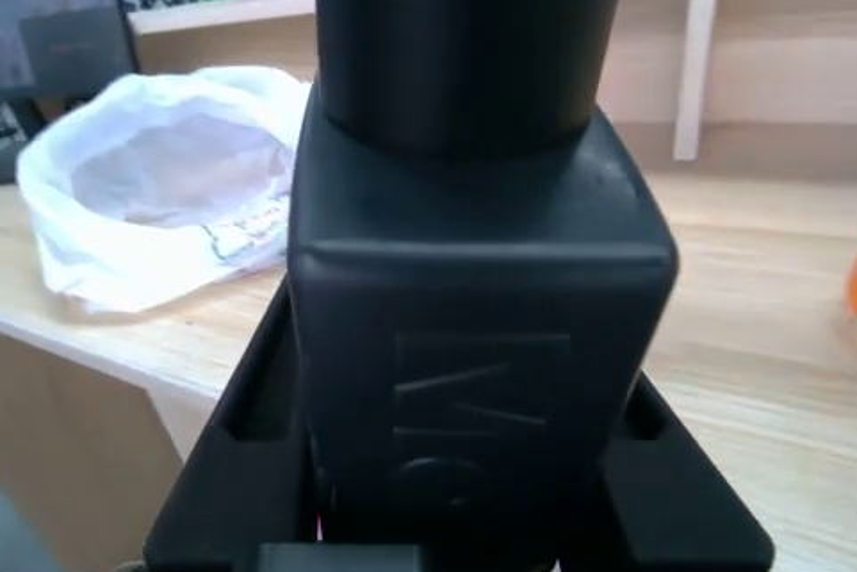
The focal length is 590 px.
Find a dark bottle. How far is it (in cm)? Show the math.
Position in the image: (485, 255)
Edges: (289, 254), (676, 254)
Apparent span = 676 - 289 = 387 px
Actual span ≈ 3.7 cm
Depth = focal length × actual span / apparent span = 590 × 3.7 / 387 = 5.6 cm
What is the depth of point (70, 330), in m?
0.47
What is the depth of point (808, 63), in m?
0.52
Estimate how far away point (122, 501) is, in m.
1.28
